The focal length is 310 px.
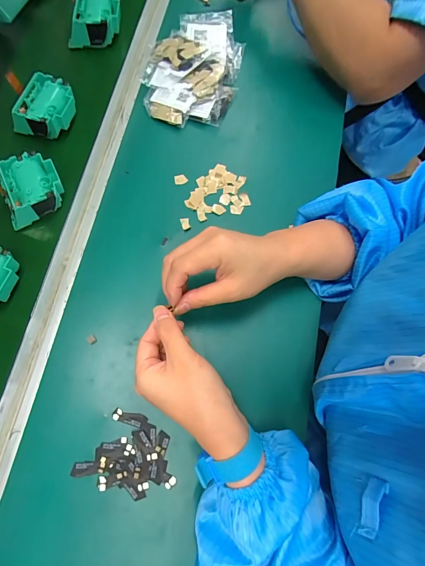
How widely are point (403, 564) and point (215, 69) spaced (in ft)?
1.88

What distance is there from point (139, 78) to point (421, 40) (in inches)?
13.82

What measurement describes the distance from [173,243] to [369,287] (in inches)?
8.73

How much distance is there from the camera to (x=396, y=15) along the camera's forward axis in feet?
1.41

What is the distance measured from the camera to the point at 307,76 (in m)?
0.58

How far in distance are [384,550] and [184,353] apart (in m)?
0.18

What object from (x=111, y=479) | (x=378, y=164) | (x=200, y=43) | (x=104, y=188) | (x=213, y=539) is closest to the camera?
(x=213, y=539)

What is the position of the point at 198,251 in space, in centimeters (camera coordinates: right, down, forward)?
(-1.7, -2.6, 28.8)

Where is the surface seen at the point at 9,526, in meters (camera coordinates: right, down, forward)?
(-0.203, 0.245, 0.266)

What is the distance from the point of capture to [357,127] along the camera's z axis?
0.65 metres

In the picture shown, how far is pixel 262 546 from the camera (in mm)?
228

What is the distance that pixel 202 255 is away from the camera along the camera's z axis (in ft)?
0.94

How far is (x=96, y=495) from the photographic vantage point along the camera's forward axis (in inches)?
11.39

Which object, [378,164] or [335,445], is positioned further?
[378,164]

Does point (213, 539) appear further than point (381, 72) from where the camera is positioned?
No

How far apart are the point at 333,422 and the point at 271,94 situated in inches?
19.08

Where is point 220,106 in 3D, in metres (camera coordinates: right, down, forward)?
(0.004, -0.250, 0.484)

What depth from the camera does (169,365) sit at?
0.27 meters

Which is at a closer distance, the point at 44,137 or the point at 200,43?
the point at 44,137

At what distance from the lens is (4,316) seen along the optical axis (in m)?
0.34

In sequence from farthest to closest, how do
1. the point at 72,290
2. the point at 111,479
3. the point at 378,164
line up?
the point at 378,164 > the point at 72,290 > the point at 111,479

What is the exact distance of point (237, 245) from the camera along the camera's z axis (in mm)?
298

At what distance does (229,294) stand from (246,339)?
0.12 meters
